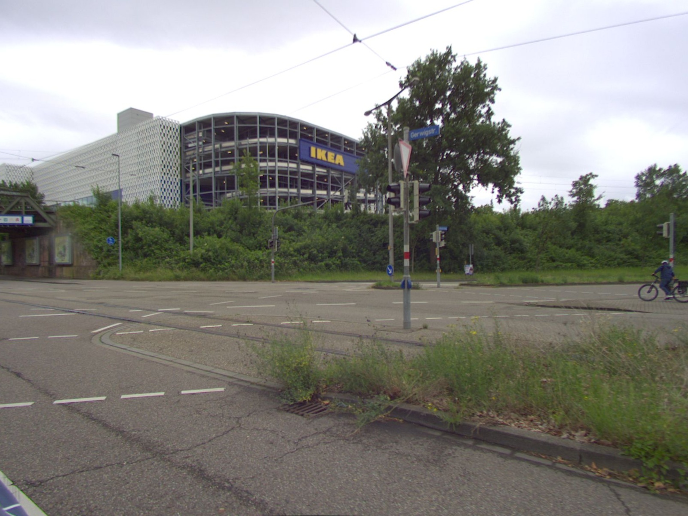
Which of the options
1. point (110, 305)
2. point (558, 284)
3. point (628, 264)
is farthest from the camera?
point (628, 264)

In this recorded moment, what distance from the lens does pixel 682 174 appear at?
188 ft

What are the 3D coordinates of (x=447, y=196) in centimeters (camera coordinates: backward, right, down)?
(-3980, 938, -548)

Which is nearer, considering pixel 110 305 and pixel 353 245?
pixel 110 305

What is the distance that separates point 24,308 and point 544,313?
671 inches

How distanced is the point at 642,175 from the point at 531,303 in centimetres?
5603

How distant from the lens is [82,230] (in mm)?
38006

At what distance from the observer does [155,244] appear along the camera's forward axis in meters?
36.5

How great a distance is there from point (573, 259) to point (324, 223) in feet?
91.4

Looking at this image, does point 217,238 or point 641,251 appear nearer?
point 217,238

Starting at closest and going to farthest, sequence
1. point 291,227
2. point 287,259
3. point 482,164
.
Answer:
point 287,259 → point 482,164 → point 291,227

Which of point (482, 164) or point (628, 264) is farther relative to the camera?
point (628, 264)

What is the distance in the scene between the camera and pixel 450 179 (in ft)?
135

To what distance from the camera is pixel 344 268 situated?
127 feet

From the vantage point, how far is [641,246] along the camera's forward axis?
54.4 meters

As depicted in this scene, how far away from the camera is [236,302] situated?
1565cm

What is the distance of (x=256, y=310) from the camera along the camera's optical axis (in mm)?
13083

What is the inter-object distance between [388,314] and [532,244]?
45.1 meters

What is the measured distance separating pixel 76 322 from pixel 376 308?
8.78m

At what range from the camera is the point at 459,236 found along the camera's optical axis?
3939 centimetres

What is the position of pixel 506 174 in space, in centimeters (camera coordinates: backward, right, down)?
(-4449, 1634, -823)

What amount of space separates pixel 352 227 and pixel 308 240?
9265mm

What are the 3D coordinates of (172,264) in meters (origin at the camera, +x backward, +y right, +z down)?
(-34.58, -14.21, 0.54)
